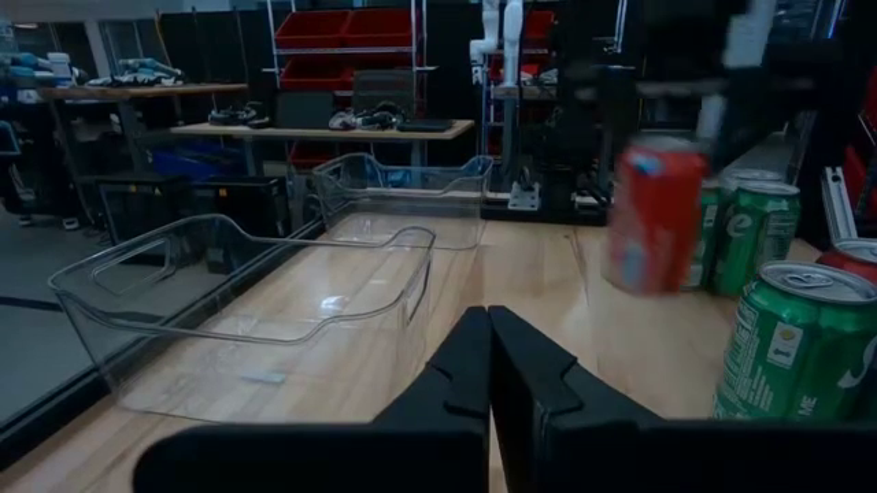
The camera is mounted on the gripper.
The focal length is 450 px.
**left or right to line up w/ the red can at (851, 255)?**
right

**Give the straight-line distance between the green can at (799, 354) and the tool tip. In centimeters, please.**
approx. 23 cm

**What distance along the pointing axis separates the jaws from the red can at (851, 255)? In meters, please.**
approx. 0.18 m

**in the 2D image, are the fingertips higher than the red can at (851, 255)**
no

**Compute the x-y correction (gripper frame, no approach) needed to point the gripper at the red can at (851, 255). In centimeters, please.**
26 cm to the right and 5 cm down

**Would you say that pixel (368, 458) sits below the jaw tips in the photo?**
yes

